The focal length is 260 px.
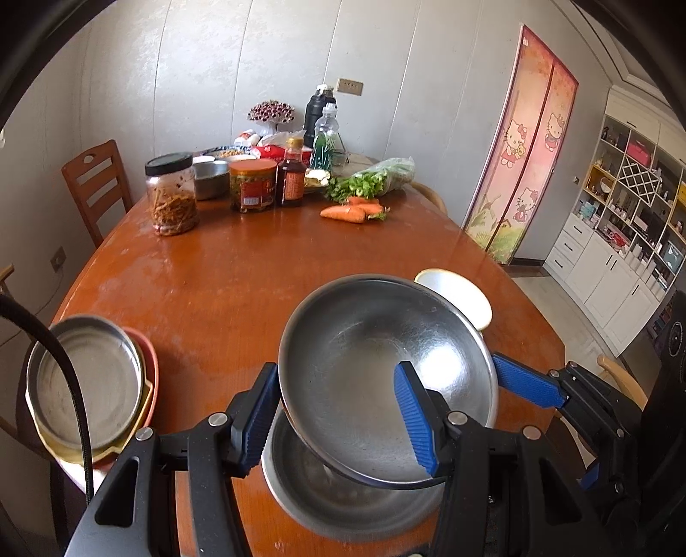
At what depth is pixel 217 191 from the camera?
1.694 ft

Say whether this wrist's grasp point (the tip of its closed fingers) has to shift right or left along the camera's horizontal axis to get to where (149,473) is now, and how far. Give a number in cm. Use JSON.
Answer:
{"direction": "left", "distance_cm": 5.2}

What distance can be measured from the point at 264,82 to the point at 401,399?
1284 millimetres

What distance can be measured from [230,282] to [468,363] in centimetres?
30.4

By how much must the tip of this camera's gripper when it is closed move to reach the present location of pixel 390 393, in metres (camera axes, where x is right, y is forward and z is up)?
(0.030, 0.016, -0.021)

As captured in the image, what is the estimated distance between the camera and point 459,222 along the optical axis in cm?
171.1

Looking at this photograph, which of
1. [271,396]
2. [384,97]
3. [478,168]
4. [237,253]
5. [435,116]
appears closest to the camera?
[271,396]

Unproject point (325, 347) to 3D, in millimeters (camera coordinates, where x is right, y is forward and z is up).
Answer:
(-8, 143, -27)

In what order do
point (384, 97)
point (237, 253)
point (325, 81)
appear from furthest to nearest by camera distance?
1. point (384, 97)
2. point (325, 81)
3. point (237, 253)

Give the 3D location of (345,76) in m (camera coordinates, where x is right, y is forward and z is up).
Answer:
(0.024, 0.894, 1.036)

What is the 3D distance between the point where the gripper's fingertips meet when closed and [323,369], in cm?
1.2

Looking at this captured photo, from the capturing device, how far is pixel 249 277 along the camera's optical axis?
348 mm

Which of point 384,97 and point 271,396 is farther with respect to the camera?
point 384,97

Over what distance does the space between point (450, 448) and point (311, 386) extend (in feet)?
0.255

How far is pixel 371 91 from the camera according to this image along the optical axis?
0.977m

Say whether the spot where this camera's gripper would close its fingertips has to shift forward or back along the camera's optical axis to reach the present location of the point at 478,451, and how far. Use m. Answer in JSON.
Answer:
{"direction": "back", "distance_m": 0.072}

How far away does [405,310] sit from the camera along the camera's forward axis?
16.2 cm

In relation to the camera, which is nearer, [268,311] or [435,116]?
[268,311]

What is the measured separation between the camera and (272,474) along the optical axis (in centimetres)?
14.1

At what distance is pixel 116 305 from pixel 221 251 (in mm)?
188

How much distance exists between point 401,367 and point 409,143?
4.772 feet

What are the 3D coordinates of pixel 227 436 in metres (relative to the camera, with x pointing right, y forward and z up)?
(-0.036, 0.070, -0.044)

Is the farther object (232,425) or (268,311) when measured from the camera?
(268,311)

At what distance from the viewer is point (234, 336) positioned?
27.1 cm

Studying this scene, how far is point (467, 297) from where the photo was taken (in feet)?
1.124

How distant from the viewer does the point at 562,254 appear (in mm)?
2181

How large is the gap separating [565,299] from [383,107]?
2698 millimetres
